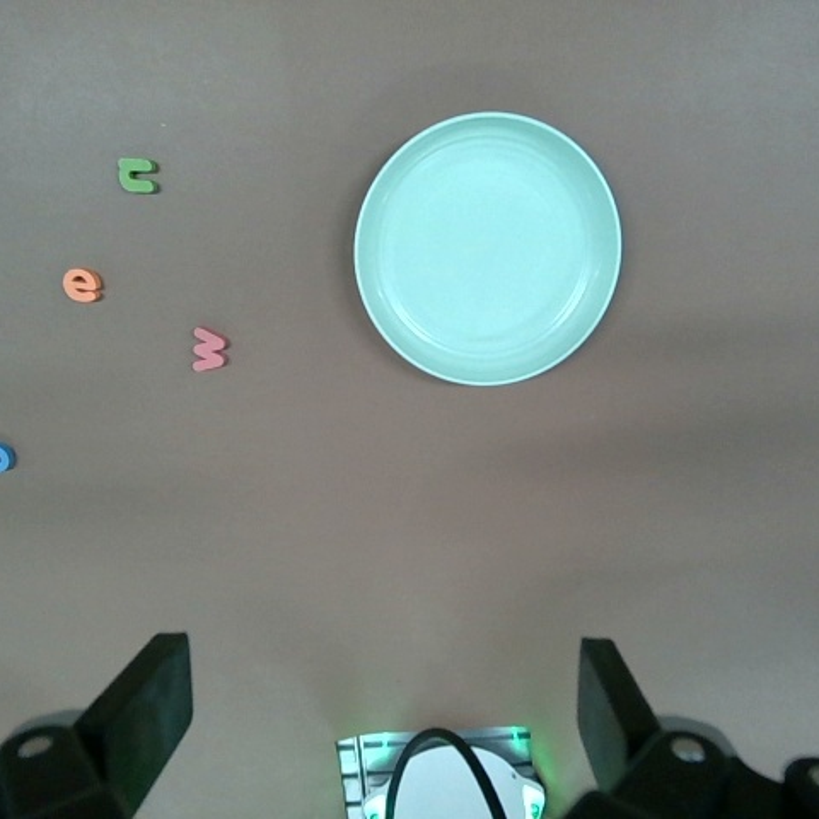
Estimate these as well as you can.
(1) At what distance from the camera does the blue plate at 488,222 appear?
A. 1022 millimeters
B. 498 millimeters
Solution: B
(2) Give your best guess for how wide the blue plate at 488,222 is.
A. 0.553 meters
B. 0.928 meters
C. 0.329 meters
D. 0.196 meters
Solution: D
